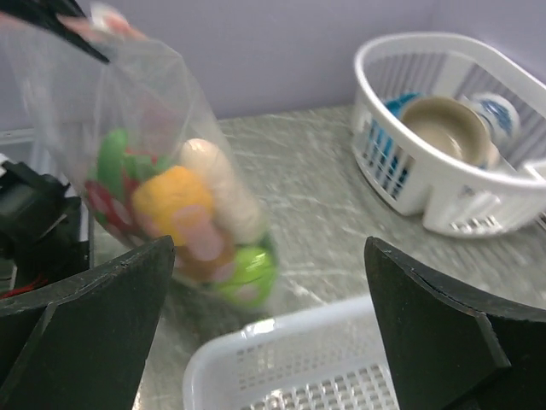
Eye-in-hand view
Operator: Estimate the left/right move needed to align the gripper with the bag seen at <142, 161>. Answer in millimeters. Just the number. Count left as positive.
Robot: 106
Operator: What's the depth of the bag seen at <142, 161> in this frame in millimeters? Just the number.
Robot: 269
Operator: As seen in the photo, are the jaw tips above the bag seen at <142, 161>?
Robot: no
